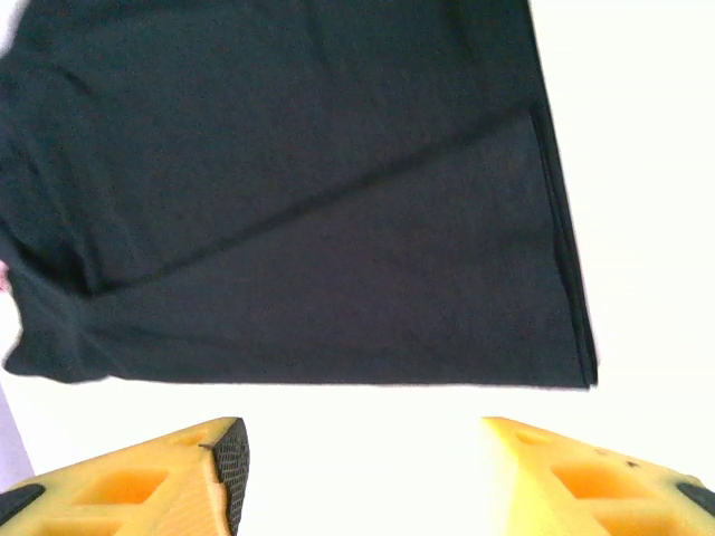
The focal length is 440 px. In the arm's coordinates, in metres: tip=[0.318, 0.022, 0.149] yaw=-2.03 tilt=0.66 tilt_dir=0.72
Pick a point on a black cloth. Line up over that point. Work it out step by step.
Black cloth: pixel (276, 190)
Spot straight below the gripper: (529, 299)
Offset right in the picture ≈ -0.154 m
Offset up in the picture ≈ 0.047 m
Picture right, in the arm's axes = (cos(yaw), sin(yaw)) = (cos(-2.03), sin(-2.03)) = (-0.443, -0.896)
Picture up, in the arm's axes = (-sin(yaw), cos(yaw)) = (0.896, -0.443)
Move = offset right × picture right + offset up × picture up = -0.154 × (-0.443, -0.896) + 0.047 × (0.896, -0.443) = (0.110, 0.117) m
Goal = tip + move = (0.318, 0.022) + (0.110, 0.117) = (0.428, 0.139) m
Length of the move = √(0.110² + 0.117²) = 0.161 m
Lined up to begin with (within 0.02 m)? 0.161 ≥ 0.02, so no
